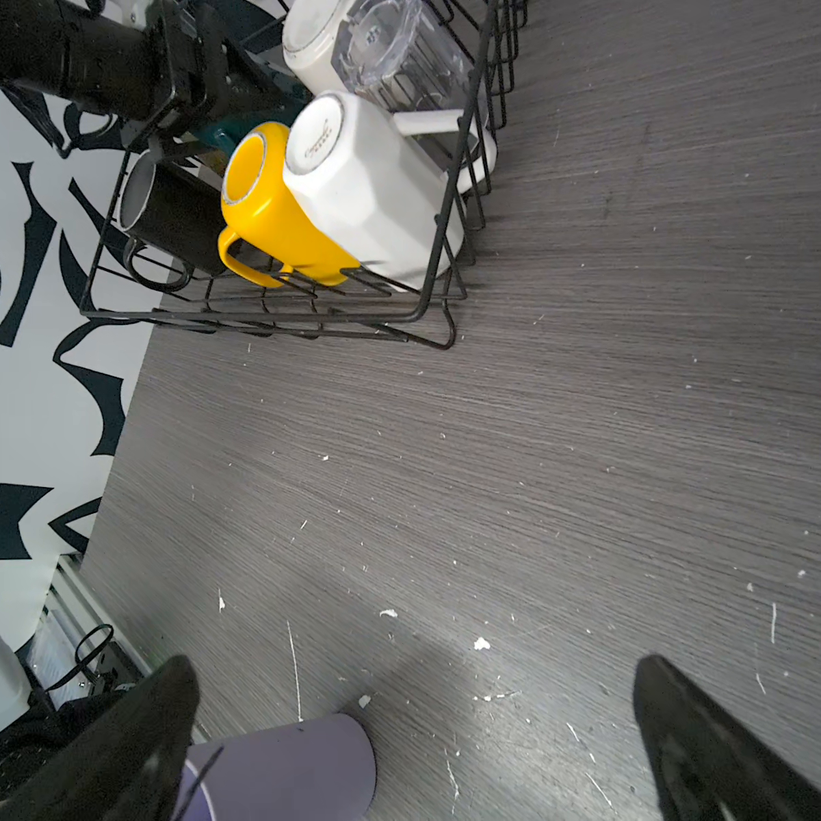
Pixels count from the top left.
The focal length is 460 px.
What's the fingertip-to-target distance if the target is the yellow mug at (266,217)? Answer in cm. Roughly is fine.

Looks like 30 cm.

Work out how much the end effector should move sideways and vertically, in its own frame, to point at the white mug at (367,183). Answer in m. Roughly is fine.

Go 0.03 m left and 0.08 m up.

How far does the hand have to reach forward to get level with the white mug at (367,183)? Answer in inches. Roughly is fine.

The white mug at (367,183): 9 in.

